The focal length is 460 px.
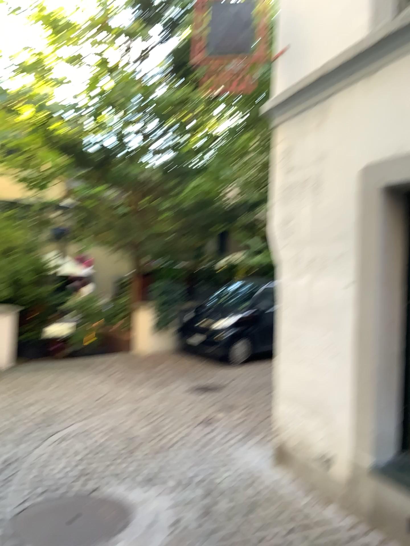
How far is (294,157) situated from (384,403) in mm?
1920

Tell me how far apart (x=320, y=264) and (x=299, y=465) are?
58.8 inches

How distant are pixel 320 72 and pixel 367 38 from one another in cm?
49

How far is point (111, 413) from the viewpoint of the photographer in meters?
4.81

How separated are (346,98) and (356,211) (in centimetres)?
79

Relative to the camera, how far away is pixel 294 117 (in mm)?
3570

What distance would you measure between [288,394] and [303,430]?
30cm

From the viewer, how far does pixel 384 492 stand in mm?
2564

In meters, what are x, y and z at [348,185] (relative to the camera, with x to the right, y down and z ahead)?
(0.93, -0.53, 2.95)

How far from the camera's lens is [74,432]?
167 inches

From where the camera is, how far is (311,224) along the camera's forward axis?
10.9ft

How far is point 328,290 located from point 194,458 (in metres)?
1.74

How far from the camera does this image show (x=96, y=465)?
11.6ft

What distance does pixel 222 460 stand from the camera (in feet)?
11.8

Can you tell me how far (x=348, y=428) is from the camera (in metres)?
2.88

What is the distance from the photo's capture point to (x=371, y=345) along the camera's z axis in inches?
106

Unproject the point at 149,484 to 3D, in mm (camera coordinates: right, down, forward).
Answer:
(-382, 1519, 3189)

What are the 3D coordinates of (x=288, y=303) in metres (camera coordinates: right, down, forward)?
(0.65, 0.28, 3.55)
